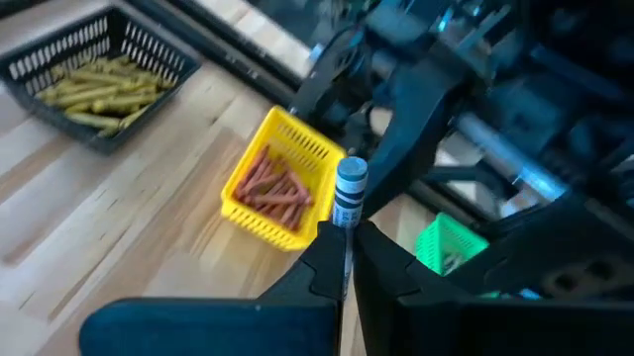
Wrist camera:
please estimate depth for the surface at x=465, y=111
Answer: Approximately 14.3 centimeters.
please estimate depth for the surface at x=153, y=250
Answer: Approximately 30.4 centimeters.
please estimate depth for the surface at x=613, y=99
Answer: Approximately 10.7 centimeters.
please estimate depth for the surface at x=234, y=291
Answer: Approximately 32.5 centimeters.
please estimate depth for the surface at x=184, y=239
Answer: Approximately 32.4 centimeters.
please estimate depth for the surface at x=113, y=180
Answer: Approximately 31.6 centimeters.
